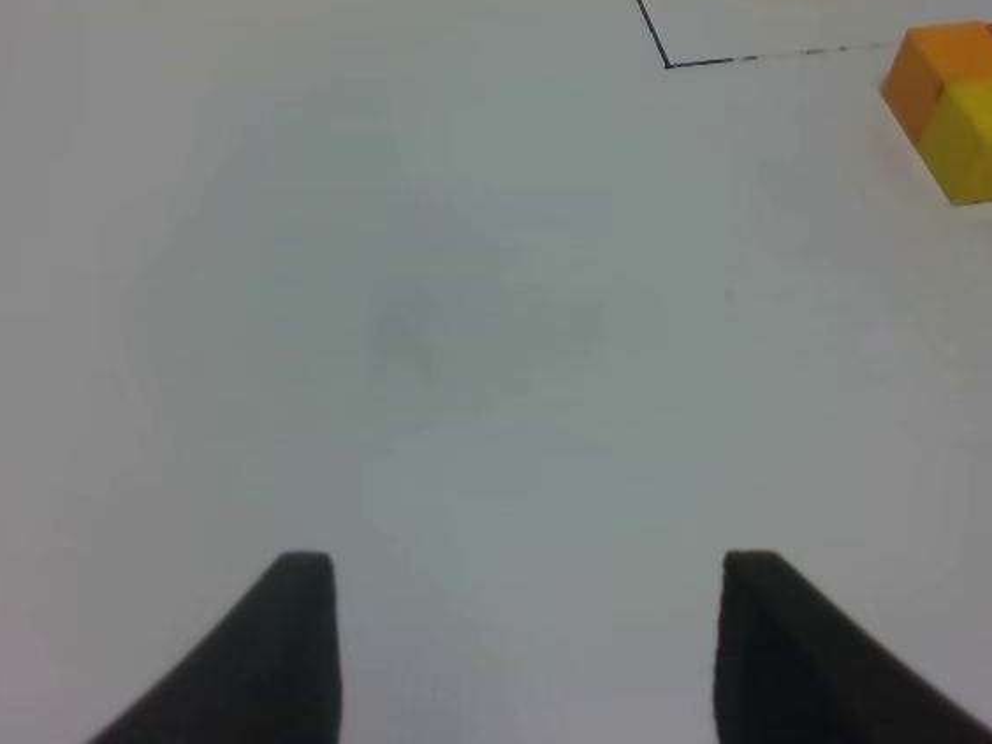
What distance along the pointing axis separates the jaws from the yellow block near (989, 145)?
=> 36.2 centimetres
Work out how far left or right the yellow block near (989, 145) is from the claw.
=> right: 20.9 centimetres
